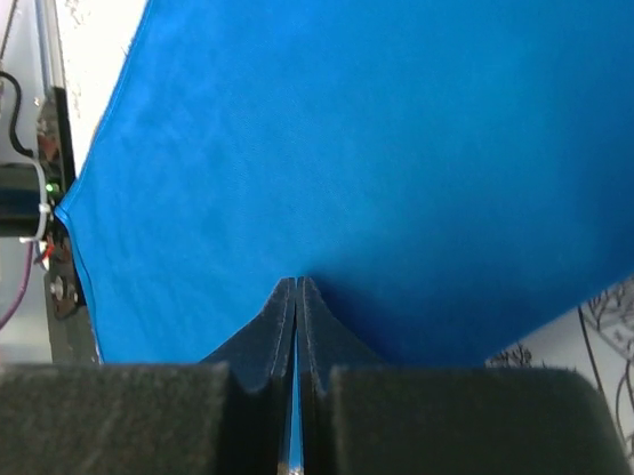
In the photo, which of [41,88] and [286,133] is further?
[41,88]

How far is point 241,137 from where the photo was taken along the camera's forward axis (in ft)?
0.59

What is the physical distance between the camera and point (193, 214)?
209 mm

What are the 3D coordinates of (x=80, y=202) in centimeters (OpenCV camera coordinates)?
(-17.6, -2.6, 32.5)

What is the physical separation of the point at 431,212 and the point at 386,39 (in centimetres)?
5.3

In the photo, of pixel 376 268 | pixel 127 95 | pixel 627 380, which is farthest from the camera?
pixel 127 95

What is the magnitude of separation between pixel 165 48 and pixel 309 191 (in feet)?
0.44

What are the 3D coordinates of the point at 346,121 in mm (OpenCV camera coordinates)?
(9, -37, 141)

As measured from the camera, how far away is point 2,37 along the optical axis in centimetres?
57.3

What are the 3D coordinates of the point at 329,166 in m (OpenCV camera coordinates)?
(0.004, -0.023, 0.147)

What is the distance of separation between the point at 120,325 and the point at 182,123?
13.9cm

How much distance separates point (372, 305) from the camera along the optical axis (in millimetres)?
135

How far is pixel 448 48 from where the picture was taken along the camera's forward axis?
11.6 centimetres

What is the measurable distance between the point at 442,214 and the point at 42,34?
472 millimetres

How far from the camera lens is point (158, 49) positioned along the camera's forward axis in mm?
232

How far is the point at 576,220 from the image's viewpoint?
3.79 inches

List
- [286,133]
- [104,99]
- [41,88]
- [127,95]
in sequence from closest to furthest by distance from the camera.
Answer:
[286,133], [127,95], [104,99], [41,88]

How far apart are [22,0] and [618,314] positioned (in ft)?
2.09

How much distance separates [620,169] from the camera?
9.0 cm

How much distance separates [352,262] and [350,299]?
0.039 feet

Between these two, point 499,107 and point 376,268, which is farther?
point 376,268

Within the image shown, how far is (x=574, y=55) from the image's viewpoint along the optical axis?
0.10 meters
